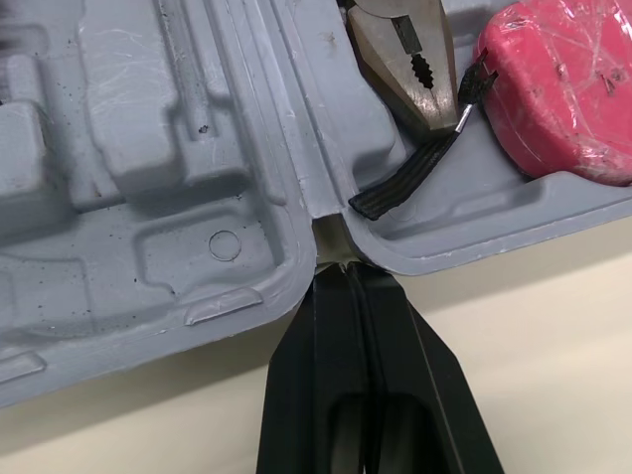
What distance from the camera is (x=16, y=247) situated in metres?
0.088

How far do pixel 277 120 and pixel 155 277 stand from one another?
0.046 metres

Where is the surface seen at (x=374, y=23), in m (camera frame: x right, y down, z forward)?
(0.015, -0.054, 0.098)

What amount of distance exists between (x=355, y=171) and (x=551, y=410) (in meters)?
0.080

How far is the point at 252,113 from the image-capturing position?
0.086m

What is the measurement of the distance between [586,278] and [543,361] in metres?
0.028

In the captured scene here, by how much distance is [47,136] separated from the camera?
0.283 feet

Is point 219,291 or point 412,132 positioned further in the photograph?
point 412,132

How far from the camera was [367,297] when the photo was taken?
78 millimetres

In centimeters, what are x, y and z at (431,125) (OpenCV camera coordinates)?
(2.8, -2.7, 9.4)

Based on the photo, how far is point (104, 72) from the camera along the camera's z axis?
89 millimetres

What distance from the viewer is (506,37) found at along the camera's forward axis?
9.7 cm

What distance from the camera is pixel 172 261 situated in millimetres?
93

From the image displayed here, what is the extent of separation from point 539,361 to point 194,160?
0.102m

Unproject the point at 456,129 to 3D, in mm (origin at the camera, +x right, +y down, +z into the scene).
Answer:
(35, -27, 96)

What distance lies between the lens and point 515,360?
10.1cm

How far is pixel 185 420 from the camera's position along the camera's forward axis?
0.304 ft

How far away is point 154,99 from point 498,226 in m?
0.083

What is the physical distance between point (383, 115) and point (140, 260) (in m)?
0.067
